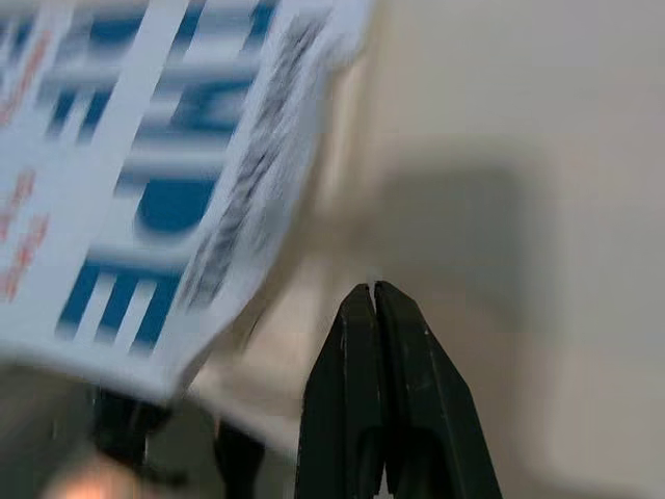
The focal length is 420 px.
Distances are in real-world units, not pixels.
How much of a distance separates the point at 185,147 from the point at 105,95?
0.047 m

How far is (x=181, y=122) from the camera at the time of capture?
134 millimetres

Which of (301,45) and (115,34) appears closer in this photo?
(301,45)

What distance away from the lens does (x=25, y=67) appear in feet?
0.555

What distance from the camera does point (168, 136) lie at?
134mm

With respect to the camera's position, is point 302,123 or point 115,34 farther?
point 115,34

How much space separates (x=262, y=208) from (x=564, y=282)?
78 millimetres

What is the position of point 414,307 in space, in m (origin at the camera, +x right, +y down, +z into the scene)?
(0.017, 0.013, 0.088)

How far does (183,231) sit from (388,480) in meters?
0.083

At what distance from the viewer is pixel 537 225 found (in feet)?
0.349

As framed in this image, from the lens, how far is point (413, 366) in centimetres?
7.2

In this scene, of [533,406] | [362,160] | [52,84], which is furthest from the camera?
[52,84]

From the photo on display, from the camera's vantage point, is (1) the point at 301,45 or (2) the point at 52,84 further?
(2) the point at 52,84

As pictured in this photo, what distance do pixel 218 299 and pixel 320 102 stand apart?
0.060 m

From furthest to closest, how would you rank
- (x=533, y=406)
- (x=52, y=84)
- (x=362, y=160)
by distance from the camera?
(x=52, y=84) → (x=362, y=160) → (x=533, y=406)

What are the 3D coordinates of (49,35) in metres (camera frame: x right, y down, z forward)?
(-0.114, -0.083, 0.168)

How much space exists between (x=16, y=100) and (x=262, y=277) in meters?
0.139

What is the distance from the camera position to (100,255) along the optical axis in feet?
0.414

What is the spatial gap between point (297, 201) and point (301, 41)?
0.167 feet

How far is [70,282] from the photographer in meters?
0.127

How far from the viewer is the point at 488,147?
0.112 meters

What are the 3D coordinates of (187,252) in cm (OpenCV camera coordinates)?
(-4.0, 0.2, 11.6)

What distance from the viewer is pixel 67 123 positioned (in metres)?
0.152
